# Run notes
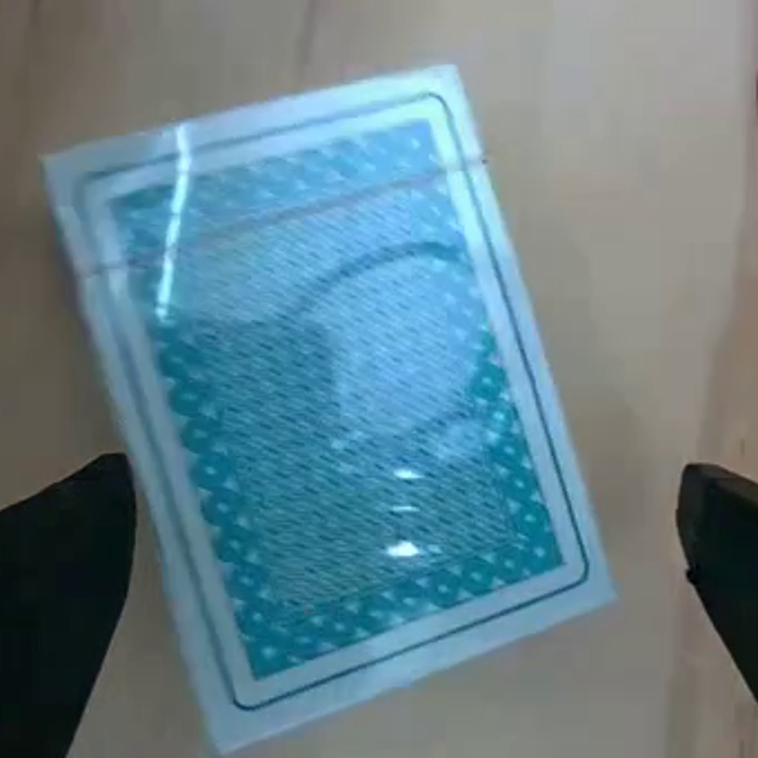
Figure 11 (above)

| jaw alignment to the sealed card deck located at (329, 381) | Left: 1.2 cm, up: 1.8 cm |
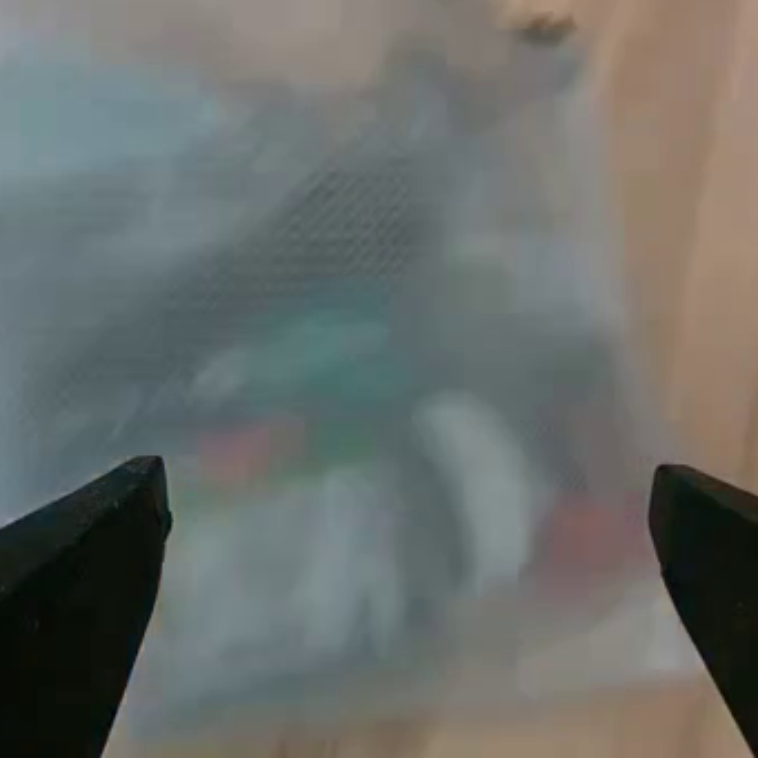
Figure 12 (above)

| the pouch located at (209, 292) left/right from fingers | Left: 5.2 cm |
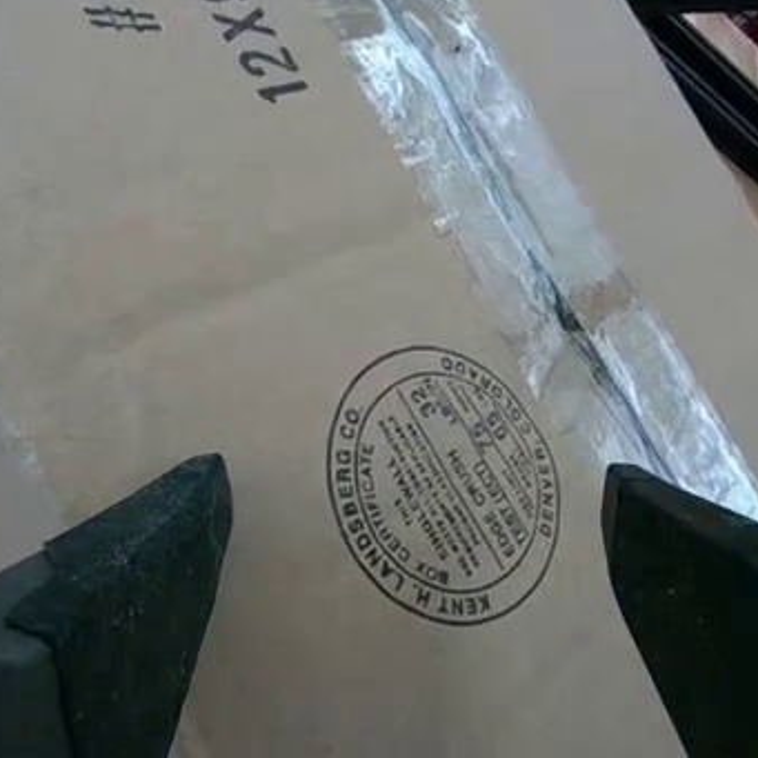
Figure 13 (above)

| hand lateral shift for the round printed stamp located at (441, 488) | Right: 0.8 cm |
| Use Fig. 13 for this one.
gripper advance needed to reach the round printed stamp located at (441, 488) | 2.3 cm |
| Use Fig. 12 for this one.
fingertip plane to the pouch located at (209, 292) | 11.7 cm |
